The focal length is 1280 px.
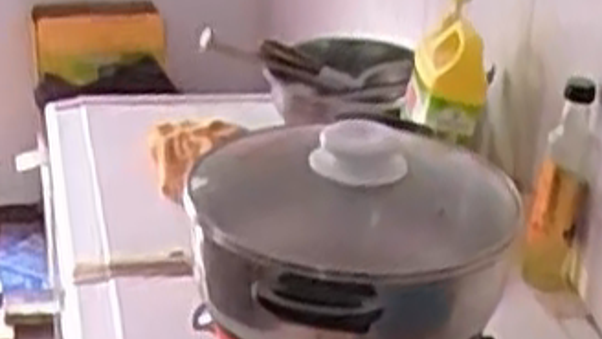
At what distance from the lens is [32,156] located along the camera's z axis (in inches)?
96.33

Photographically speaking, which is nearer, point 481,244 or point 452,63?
point 481,244

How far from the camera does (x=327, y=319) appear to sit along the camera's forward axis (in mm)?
990

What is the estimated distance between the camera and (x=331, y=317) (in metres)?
0.988

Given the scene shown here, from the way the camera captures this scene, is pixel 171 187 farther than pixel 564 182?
Yes

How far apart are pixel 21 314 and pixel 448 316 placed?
179.7cm

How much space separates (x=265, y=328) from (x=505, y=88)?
68.5cm

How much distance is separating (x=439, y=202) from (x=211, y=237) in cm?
19.9

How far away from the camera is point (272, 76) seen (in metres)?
1.692

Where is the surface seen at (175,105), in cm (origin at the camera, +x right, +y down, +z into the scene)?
(-15.1, -7.8, 158.0)

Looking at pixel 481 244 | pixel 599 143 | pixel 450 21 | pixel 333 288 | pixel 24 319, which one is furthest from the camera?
pixel 24 319

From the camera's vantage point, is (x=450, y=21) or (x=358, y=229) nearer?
(x=358, y=229)

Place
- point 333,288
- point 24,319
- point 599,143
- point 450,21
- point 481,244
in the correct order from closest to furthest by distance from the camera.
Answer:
point 333,288 → point 481,244 → point 599,143 → point 450,21 → point 24,319

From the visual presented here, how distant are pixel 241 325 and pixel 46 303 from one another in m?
1.655

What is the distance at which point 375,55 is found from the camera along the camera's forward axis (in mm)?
1755

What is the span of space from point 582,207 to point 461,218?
30.8 cm

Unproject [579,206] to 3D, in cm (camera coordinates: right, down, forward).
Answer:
(30.1, 4.0, 136.7)

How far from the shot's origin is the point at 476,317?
3.708ft

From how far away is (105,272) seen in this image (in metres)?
1.363

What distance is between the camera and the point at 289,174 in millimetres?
1135

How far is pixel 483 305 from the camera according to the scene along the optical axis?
3.734 feet

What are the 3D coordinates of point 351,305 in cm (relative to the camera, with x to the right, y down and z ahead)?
(3.9, 10.4, 98.0)

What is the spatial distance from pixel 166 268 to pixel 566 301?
1.458 feet
